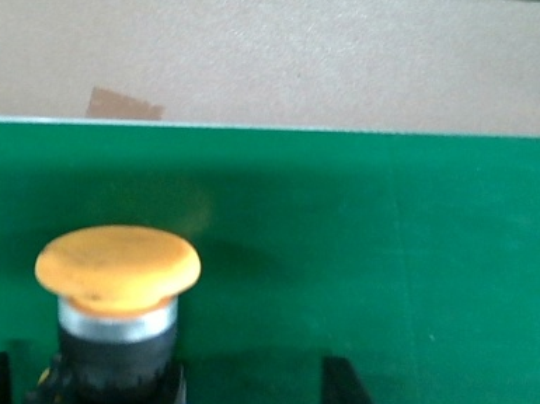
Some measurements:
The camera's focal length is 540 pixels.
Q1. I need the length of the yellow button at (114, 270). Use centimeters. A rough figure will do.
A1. 4 cm

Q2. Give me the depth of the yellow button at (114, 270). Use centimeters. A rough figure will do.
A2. 13 cm

